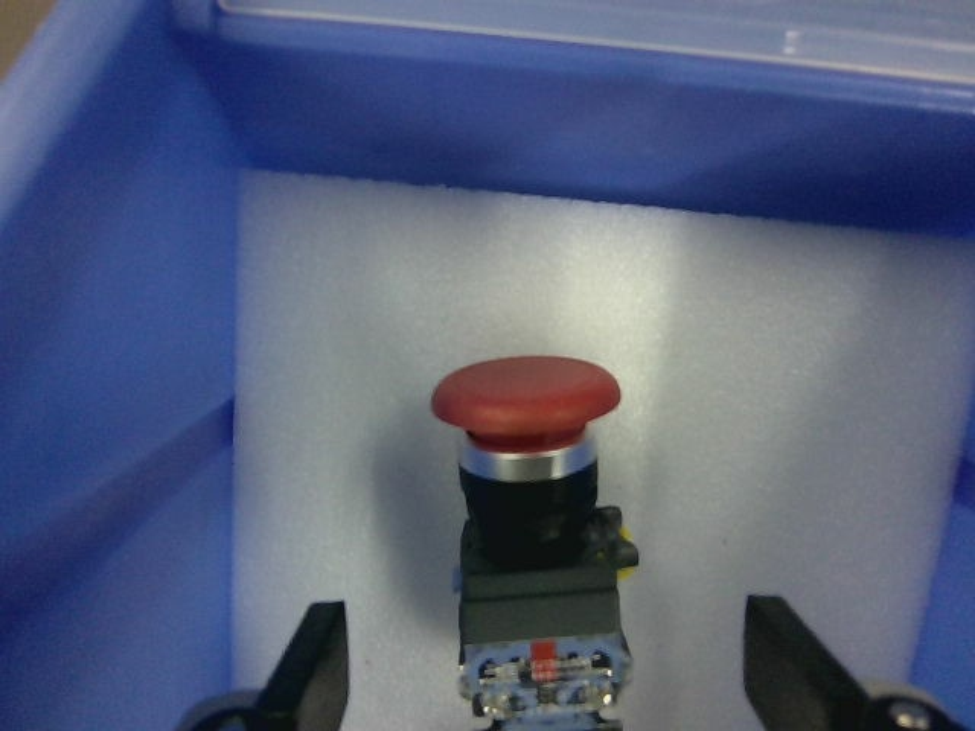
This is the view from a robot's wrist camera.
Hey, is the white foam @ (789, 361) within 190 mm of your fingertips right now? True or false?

True.

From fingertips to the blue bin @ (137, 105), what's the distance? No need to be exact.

~130 mm.

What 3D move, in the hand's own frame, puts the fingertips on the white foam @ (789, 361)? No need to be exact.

Right 61 mm, up 57 mm, forward 19 mm.

